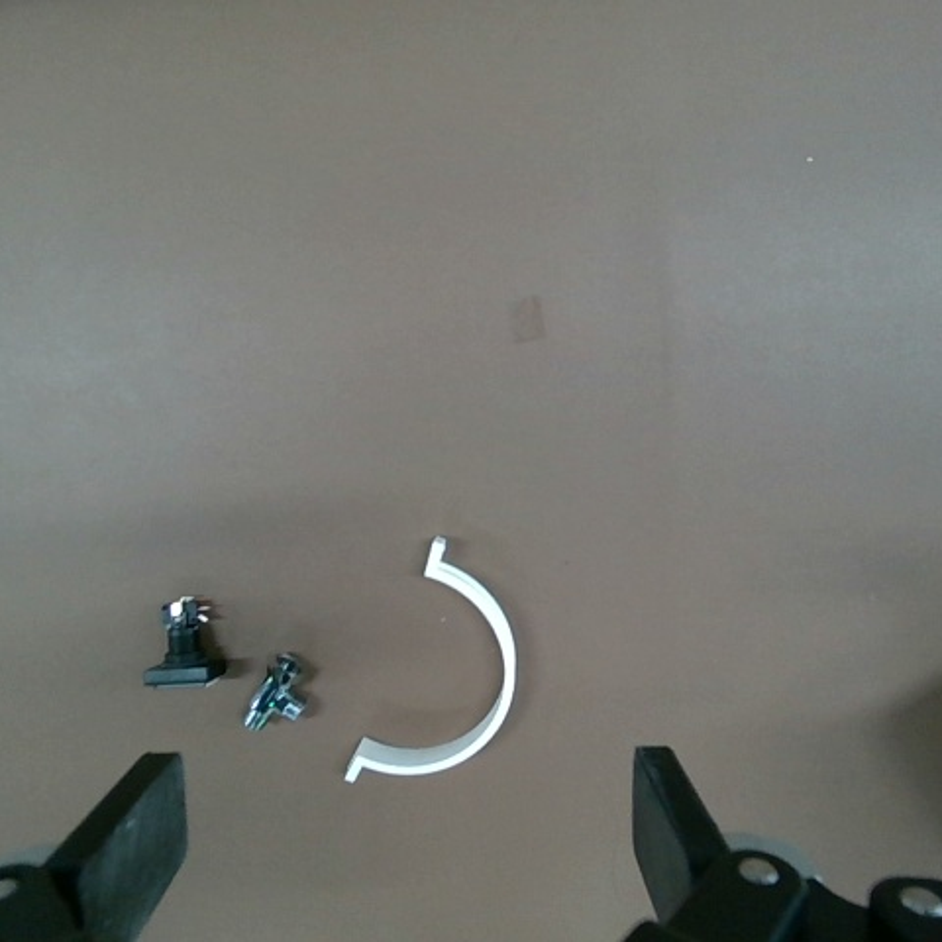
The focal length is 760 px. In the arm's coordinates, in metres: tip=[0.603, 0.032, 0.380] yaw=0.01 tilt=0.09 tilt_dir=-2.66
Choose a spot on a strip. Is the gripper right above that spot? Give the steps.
Strip: at (509, 668)
Going straight down, the gripper lands at: (492, 494)
Offset right in the picture ≈ 0.010 m
Offset up in the picture ≈ -0.127 m
Picture right, in the arm's axes = (cos(yaw), sin(yaw)) = (cos(0.01), sin(0.01)) = (1.000, 0.010)
Picture up, in the arm's axes = (-sin(yaw), cos(yaw)) = (-0.010, 1.000)
Move = offset right × picture right + offset up × picture up = 0.010 × (1.000, 0.010) + (-0.127) × (-0.010, 1.000) = (0.011, -0.127) m
Goal = tip + move = (0.603, 0.032) + (0.011, -0.127) = (0.614, -0.095) m
Distance to move = √(0.011² + (-0.127)²) = 0.127 m
Lined up (within 0.02 m)? 0.127 ≥ 0.02, so no
